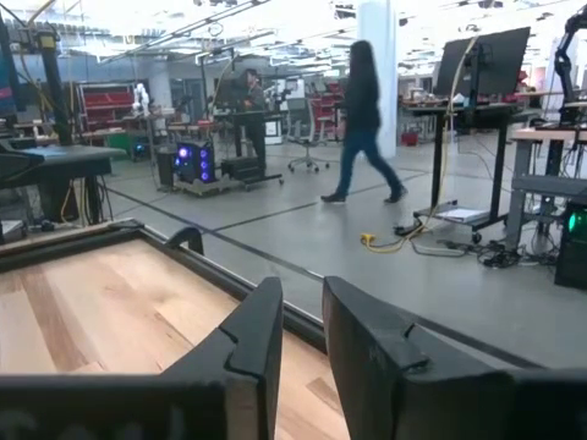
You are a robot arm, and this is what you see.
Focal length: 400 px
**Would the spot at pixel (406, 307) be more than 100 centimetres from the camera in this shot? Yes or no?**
Yes.

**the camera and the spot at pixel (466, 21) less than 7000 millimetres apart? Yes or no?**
Yes.

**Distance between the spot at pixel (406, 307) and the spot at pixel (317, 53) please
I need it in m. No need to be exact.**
About 4.56 metres.

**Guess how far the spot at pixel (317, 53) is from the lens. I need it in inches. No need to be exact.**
About 224 inches.

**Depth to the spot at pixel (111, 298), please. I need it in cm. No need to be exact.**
About 54 centimetres.

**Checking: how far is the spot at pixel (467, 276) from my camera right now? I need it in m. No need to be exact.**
About 2.46 metres.

